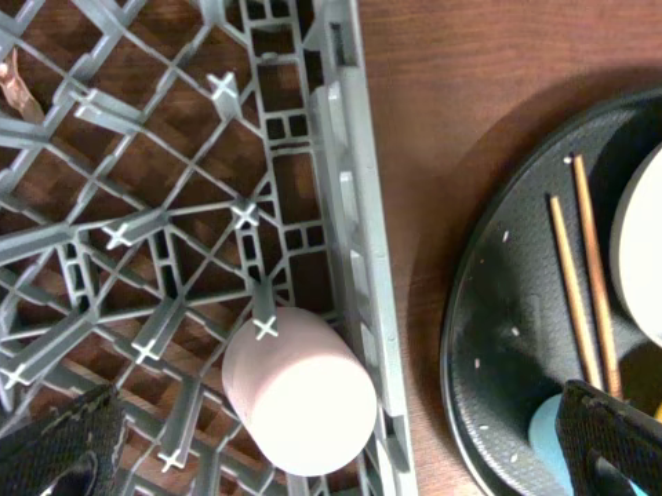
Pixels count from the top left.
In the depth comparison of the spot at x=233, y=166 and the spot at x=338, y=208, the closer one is the spot at x=338, y=208.
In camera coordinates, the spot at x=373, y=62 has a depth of 28.5 centimeters.
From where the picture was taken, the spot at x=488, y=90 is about 29.9 centimeters away.
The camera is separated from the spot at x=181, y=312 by 26.4 centimeters.
